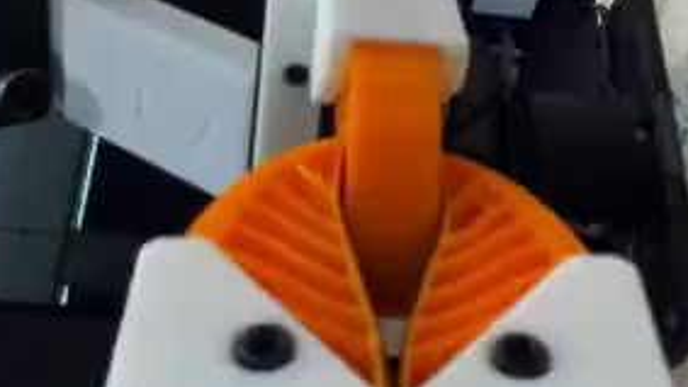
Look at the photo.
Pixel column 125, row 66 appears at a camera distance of 32.0 cm.
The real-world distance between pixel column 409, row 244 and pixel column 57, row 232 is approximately 268.1 cm.
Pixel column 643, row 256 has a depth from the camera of 42.4 cm.
